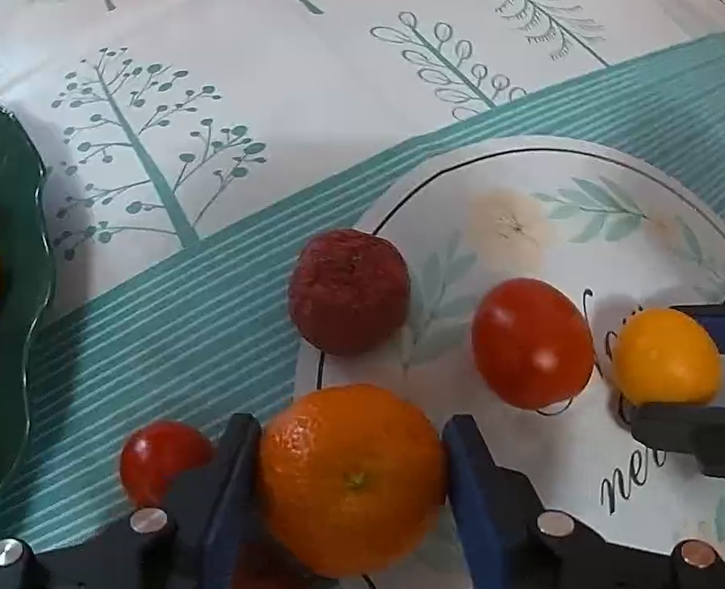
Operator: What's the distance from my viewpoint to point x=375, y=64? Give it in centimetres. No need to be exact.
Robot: 19
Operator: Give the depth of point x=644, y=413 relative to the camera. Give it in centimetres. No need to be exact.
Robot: 12
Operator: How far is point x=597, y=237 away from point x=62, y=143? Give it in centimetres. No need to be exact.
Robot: 21
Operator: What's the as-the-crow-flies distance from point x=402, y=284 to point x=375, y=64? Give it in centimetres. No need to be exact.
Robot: 11
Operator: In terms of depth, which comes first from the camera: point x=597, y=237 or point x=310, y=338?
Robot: point x=310, y=338
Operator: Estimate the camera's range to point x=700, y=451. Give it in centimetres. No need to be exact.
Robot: 11
